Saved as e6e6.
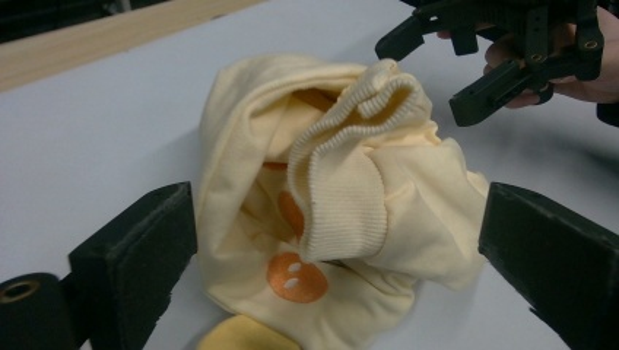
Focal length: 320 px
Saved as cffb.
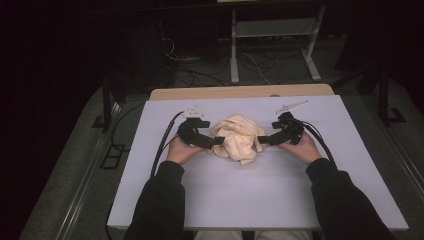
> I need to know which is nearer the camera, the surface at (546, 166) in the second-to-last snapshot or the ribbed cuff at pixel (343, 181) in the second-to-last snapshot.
the ribbed cuff at pixel (343, 181) in the second-to-last snapshot
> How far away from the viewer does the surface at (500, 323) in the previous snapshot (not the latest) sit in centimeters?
roughly 18.4 centimetres
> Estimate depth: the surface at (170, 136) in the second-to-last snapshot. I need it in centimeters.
roughly 22.4 centimetres
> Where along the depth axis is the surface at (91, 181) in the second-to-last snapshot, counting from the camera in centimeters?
roughly 18.9 centimetres
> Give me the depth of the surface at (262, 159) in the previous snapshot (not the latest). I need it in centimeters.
roughly 13.1 centimetres
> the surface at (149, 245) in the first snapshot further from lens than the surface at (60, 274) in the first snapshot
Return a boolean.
false
